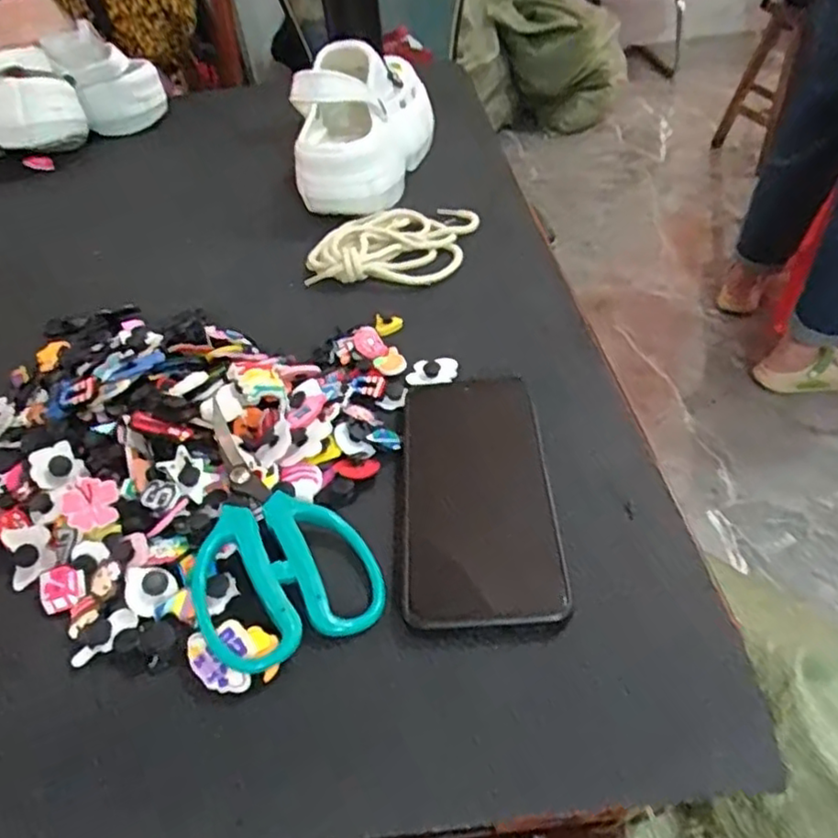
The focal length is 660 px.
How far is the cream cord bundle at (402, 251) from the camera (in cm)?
56.0
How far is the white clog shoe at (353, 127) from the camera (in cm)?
64.0
